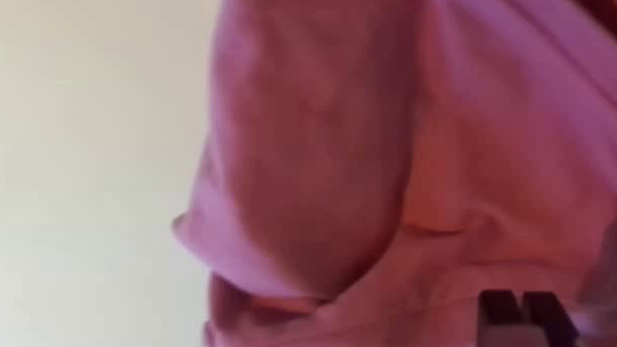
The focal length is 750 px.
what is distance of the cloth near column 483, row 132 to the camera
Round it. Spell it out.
Twenty-one centimetres.
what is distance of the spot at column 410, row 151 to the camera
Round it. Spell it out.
Twenty-two centimetres.
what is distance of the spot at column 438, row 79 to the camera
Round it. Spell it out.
Twenty-one centimetres.
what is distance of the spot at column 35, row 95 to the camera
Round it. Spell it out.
Thirty-two centimetres.
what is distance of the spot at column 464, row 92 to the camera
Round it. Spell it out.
Twenty-one centimetres.
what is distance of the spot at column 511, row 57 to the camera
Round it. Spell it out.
Twenty centimetres.
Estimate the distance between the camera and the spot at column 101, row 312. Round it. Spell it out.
Thirty-four centimetres.
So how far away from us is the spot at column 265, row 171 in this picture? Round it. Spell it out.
Twenty-one centimetres.
